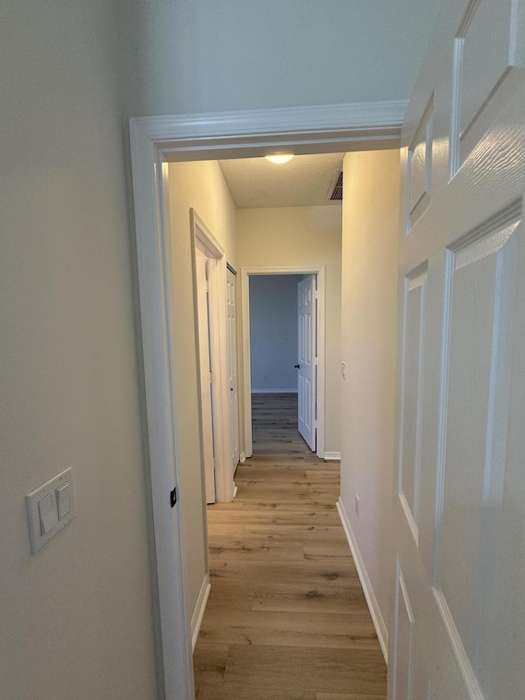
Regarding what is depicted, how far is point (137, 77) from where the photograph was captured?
1043mm

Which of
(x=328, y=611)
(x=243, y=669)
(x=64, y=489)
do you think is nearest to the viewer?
(x=64, y=489)

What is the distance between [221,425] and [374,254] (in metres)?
1.88

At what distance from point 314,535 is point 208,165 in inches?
103

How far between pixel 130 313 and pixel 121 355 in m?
0.14

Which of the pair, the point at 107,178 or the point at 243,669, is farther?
the point at 243,669

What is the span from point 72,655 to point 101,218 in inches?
40.9

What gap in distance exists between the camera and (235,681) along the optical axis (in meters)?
1.45

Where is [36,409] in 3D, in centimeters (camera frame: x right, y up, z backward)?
(-44, -12, -67)

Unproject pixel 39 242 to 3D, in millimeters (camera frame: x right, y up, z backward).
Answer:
(-440, 210, -690)

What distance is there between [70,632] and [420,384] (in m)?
0.94

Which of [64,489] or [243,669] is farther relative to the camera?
[243,669]

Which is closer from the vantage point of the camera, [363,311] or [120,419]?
[120,419]

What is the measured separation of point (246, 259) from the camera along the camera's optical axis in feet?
12.2

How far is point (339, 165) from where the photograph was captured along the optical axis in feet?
8.75

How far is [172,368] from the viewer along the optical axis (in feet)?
3.81

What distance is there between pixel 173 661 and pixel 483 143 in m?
1.67

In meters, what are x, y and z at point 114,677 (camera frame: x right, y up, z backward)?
(-0.40, -0.89, -0.91)

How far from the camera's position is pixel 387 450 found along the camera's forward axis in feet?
5.11

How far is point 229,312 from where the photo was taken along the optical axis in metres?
3.23

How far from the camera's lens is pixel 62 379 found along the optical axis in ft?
2.44

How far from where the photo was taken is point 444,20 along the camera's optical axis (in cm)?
61

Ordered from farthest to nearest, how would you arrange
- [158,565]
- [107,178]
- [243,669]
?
[243,669], [158,565], [107,178]
